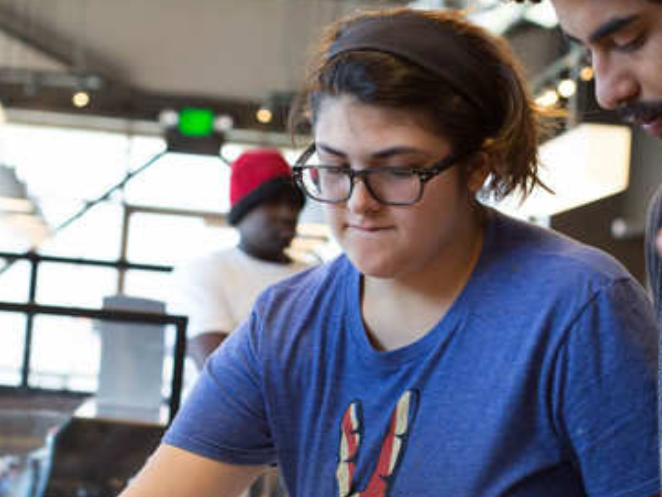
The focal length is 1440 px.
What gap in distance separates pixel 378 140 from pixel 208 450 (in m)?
0.44

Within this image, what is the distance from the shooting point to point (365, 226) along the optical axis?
1620 mm

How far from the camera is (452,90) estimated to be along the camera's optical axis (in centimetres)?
163

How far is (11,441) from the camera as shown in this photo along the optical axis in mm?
3442

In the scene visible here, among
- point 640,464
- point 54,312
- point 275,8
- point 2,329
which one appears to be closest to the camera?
point 640,464

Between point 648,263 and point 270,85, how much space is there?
12545mm

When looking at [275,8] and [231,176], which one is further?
[275,8]

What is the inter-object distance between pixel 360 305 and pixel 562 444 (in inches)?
12.0

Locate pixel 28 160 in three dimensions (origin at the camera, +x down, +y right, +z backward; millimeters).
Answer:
(-826, -2853, -13692)

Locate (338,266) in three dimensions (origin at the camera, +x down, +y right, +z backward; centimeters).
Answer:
(2, 1, -180)

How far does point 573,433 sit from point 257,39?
1273 cm

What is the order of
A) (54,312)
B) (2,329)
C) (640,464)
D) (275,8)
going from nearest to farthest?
(640,464)
(54,312)
(2,329)
(275,8)

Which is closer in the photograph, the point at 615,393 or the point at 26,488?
the point at 615,393

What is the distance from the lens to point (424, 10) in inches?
68.5

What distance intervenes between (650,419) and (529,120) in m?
0.40

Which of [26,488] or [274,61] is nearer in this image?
[26,488]

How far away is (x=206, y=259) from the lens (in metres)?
4.19

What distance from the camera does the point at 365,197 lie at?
160 cm

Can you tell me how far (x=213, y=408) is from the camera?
176 centimetres

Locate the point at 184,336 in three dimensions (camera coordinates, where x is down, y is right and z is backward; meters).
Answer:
(0.20, -0.33, -3.26)

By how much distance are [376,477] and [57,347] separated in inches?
367

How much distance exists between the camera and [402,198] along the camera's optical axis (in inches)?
63.3

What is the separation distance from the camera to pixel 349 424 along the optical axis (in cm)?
165
